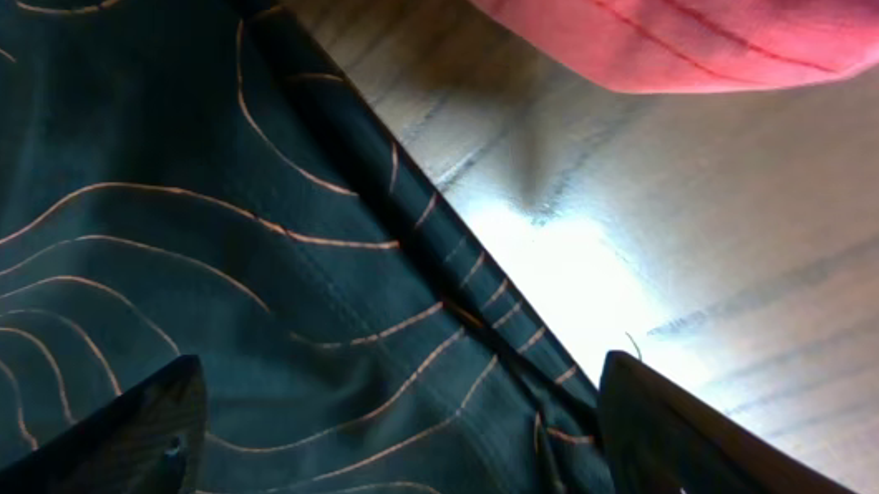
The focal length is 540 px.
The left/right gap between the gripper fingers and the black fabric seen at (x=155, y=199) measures 5.3cm to the left.
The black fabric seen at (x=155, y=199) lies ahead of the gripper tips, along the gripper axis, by 3.5cm.
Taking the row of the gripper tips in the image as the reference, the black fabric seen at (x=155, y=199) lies above it.
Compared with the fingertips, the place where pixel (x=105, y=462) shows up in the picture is lower.
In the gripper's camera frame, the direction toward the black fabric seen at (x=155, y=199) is up.
